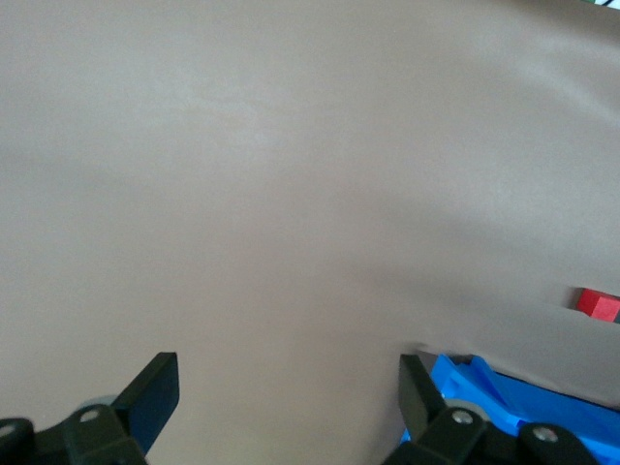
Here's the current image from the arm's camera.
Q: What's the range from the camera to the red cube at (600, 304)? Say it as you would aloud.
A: Fifty-four centimetres
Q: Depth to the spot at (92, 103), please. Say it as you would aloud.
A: Fifty-four centimetres
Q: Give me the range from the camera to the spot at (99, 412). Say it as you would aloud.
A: Eleven centimetres
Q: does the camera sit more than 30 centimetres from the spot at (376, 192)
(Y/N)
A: Y
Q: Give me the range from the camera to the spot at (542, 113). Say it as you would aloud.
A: Fifty-one centimetres
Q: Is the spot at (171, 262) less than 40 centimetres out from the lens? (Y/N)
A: N
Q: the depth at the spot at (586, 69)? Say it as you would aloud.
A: Fifty centimetres
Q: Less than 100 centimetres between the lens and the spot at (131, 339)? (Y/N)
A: Y
